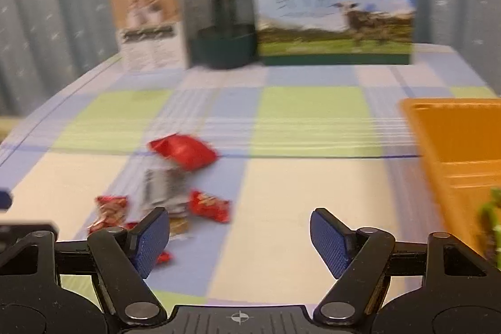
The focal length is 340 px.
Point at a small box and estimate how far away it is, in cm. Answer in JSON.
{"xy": [147, 3], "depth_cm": 56.5}
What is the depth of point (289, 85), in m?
0.512
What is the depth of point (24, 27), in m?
0.936
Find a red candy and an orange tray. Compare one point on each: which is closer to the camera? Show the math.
Red candy: pixel (189, 152), depth ≈ 34.6 cm
Orange tray: pixel (474, 144), depth ≈ 29.5 cm
Compare the depths: 29.5 < 34.6
Answer: orange tray
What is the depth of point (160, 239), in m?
0.117
